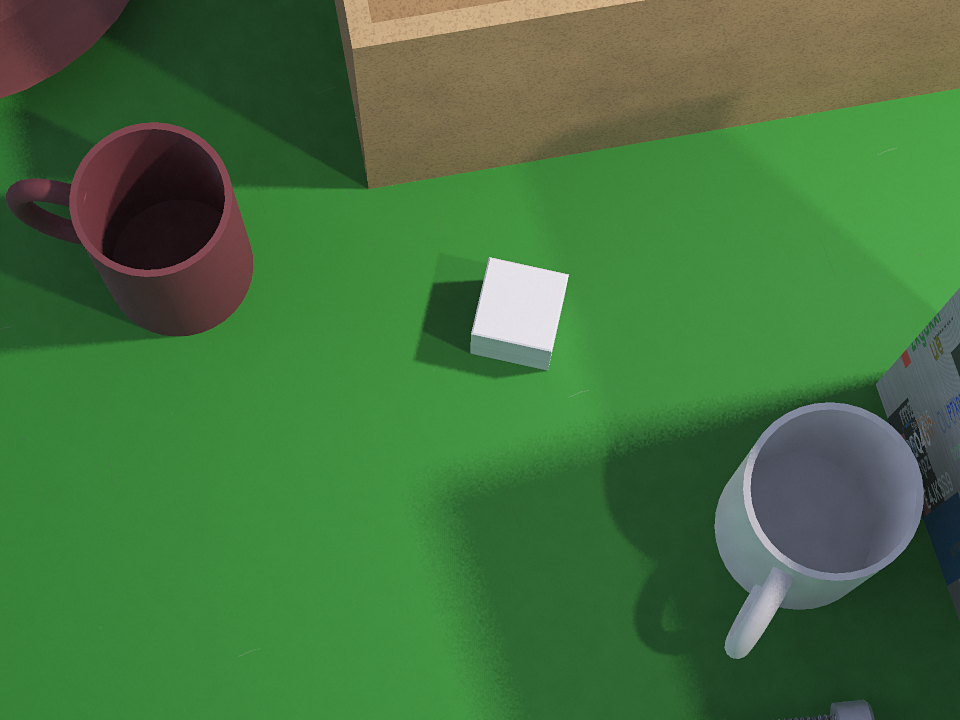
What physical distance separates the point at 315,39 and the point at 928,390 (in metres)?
0.34

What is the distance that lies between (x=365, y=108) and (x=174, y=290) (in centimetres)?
11.3

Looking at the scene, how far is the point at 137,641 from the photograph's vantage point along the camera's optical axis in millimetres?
920

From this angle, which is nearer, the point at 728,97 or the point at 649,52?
the point at 649,52

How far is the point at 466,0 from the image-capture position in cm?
99.3

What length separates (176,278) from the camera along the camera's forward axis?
0.87m

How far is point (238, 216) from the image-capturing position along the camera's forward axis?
2.936 ft

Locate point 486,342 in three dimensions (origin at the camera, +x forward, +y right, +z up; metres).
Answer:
(0.927, 0.003, 0.008)

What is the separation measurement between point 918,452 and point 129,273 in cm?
35.3

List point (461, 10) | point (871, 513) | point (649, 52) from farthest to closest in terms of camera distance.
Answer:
point (871, 513) → point (649, 52) → point (461, 10)

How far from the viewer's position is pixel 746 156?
0.98 meters

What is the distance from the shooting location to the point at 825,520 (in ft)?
3.06

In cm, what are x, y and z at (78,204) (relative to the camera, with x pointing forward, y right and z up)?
(87.1, -16.9, 6.5)

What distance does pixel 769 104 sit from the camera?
961 mm

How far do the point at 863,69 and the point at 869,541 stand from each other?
21.4 cm

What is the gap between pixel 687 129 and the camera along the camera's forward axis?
0.97 meters
